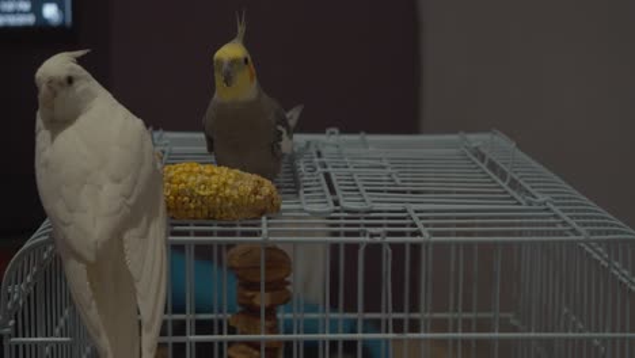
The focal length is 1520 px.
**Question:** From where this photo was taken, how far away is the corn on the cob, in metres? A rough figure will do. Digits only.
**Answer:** 1.17

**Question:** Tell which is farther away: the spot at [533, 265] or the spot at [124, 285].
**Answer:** spot at [533, 265]

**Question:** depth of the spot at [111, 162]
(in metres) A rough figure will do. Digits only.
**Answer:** 1.08

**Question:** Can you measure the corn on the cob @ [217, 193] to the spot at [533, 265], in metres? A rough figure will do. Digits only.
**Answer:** 0.39

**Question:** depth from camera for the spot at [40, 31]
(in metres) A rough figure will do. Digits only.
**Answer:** 1.66

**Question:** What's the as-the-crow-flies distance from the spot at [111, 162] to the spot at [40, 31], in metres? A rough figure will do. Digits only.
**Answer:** 0.62

